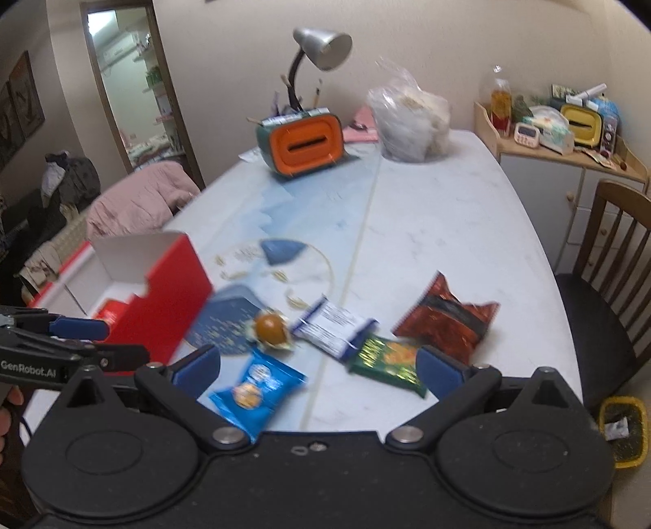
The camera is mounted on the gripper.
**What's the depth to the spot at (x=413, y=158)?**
68.8 cm

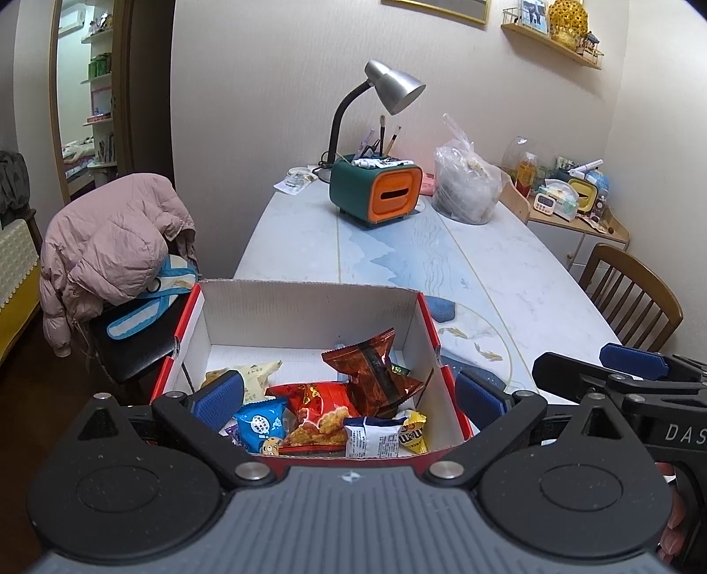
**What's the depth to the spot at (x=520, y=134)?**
108.4 cm

